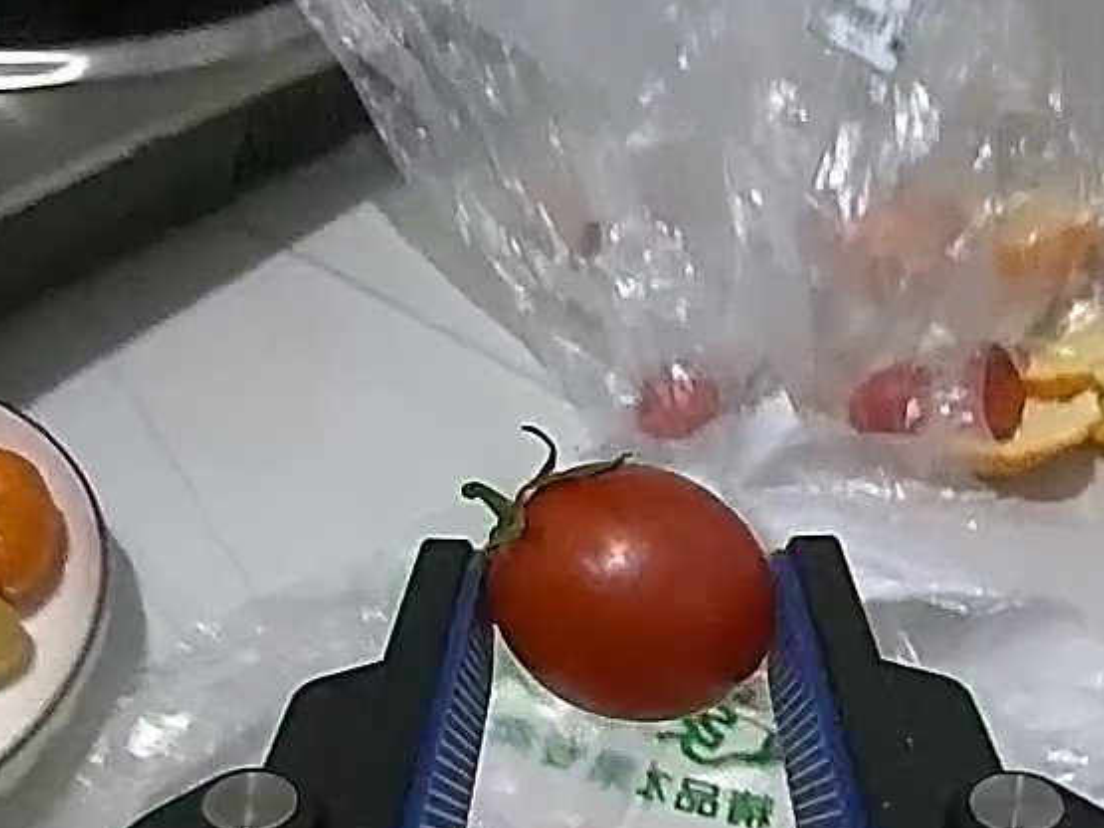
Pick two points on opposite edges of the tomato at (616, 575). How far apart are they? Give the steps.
Physical span ≈ 2.4 cm
Opposite edges: (582, 707), (645, 464)
Span in the image = √((645 − 582)² + (707 − 464)²) = 251 px
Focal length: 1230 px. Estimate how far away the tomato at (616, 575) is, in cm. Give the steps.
Depth = focal length × physical span ÷ span in the image = 1230 × 2.4 ÷ 251 = 11.8 cm
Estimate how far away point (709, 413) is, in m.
0.397
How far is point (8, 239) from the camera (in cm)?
36.4
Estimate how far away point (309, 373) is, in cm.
42.4
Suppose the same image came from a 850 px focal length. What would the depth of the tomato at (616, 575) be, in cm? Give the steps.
Depth = focal length × physical span ÷ span in the image = 850 × 2.4 ÷ 251 = 8.1 cm
